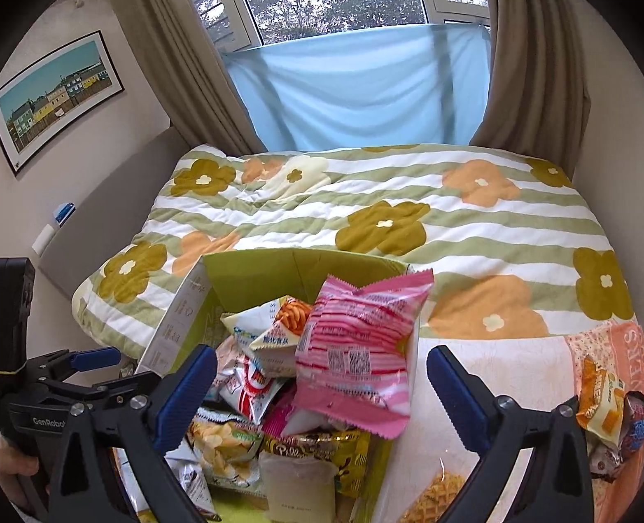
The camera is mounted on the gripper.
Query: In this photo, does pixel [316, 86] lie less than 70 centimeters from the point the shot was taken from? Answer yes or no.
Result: no
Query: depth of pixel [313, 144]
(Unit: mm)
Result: Maybe 1414 millimeters.
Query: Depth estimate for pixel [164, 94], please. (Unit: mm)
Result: I'd estimate 1096 millimeters.
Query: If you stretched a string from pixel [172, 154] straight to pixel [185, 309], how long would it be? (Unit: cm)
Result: Just about 140.8 centimeters.
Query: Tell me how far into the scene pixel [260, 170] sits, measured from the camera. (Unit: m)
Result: About 1.145 meters.
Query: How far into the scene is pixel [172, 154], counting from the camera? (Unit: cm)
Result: It's about 124.6 centimeters away.
